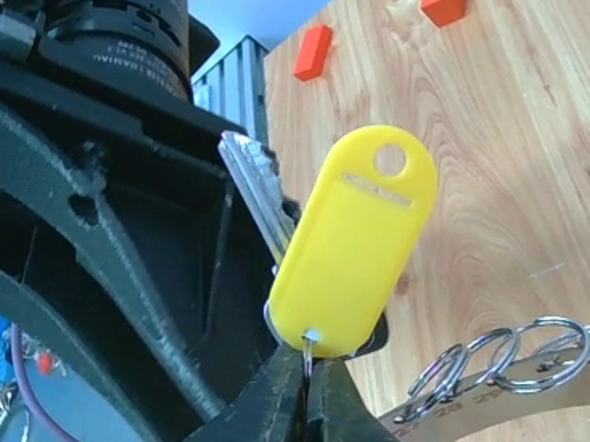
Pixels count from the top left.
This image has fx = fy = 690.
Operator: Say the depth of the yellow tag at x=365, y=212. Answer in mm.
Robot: 130 mm
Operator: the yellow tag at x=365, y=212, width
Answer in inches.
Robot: 0.8 in
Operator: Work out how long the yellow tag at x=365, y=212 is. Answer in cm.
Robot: 4.5 cm
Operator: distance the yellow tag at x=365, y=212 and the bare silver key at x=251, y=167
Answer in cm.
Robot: 7.8 cm
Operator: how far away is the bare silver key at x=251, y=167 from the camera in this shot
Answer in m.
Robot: 0.199 m
